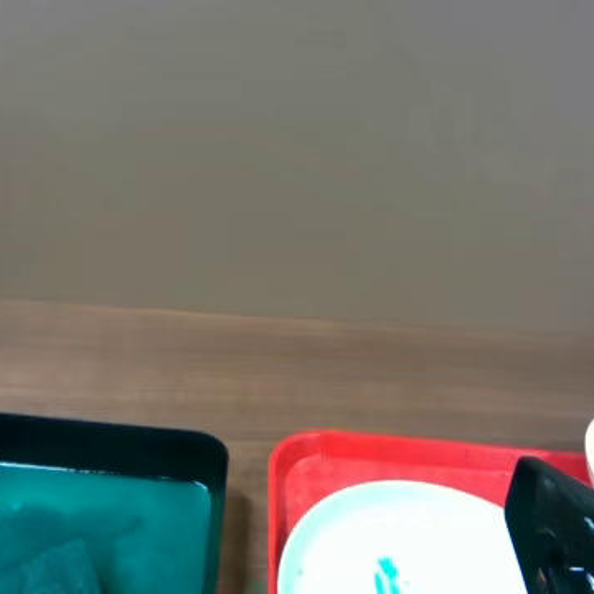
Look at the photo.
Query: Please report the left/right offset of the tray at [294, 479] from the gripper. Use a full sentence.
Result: Taken left-right from the claw, the tray at [294, 479] is located 3.8cm right.
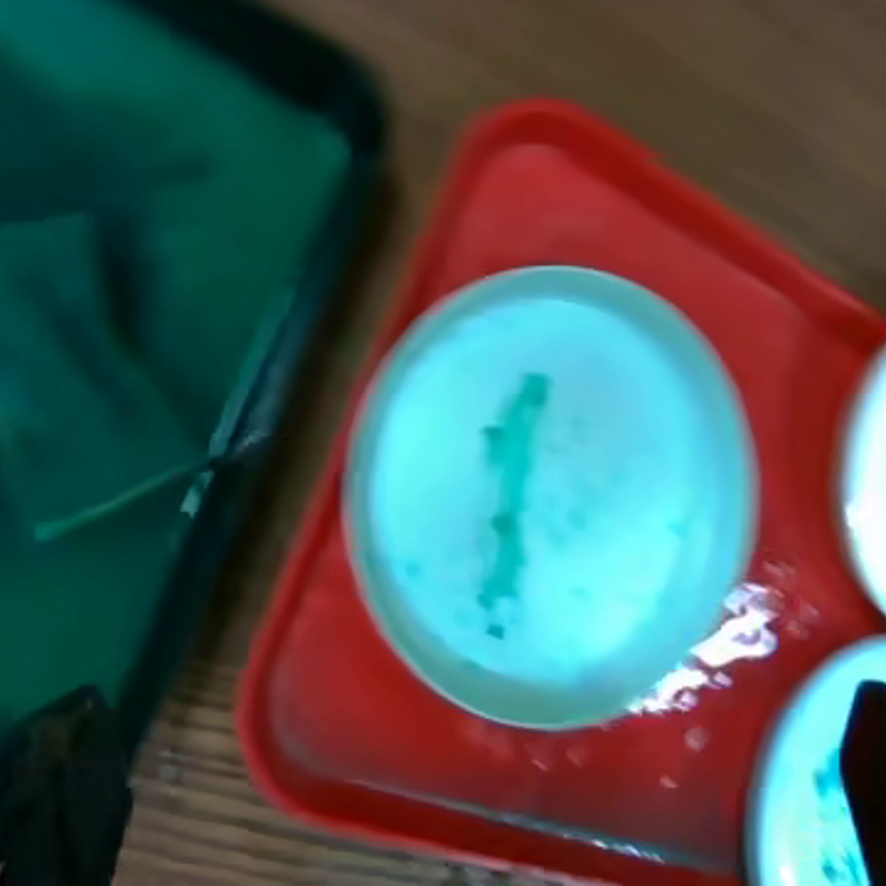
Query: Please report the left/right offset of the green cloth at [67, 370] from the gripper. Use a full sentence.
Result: Taken left-right from the claw, the green cloth at [67, 370] is located 13.9cm left.
